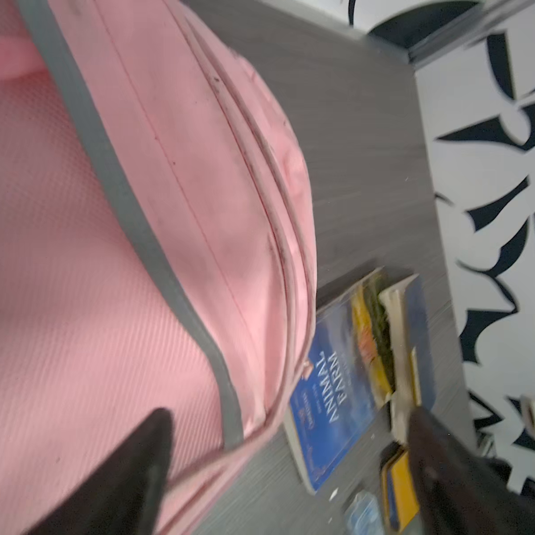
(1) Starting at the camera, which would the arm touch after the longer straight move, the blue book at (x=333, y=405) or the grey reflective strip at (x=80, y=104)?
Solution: the blue book
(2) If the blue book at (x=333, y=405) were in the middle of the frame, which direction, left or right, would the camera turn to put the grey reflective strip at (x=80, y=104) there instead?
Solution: left
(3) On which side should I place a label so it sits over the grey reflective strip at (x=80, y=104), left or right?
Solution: left
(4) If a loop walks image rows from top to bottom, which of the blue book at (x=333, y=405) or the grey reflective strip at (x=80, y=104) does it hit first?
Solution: the grey reflective strip
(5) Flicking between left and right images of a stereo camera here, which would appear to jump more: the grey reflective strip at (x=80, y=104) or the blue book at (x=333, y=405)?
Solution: the grey reflective strip
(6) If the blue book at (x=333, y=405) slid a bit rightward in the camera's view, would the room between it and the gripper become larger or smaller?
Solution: larger
